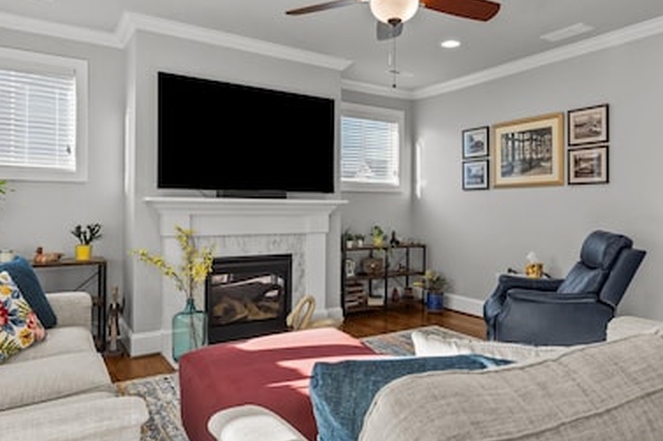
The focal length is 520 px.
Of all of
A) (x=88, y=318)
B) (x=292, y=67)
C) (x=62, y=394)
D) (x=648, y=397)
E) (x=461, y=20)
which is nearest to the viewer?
(x=648, y=397)

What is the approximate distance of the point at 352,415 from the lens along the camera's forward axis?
106 centimetres

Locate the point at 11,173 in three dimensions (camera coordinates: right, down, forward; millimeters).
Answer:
(-2380, -359, 4109)

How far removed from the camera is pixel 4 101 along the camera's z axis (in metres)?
4.12

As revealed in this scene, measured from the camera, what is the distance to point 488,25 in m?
3.92

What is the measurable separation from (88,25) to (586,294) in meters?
4.17

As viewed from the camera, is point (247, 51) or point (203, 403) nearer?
point (203, 403)

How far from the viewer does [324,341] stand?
2609 mm

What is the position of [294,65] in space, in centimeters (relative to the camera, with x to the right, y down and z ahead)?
(-32, -140, 474)

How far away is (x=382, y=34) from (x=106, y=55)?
2465 millimetres

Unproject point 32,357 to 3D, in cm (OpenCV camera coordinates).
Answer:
(-131, 61, 243)

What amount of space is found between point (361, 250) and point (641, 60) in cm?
320

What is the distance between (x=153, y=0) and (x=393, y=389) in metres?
3.67

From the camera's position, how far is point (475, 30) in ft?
13.3

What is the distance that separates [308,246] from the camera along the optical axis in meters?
4.83

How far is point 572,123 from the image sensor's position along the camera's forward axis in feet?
14.5

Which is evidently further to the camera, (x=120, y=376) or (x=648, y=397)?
(x=120, y=376)

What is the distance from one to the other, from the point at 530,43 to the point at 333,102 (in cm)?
182

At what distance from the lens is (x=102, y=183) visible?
14.6 feet

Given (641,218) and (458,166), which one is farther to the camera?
(458,166)

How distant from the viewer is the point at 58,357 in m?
2.32

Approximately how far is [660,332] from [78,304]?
3033 millimetres

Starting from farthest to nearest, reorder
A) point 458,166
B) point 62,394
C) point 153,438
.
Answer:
point 458,166, point 153,438, point 62,394
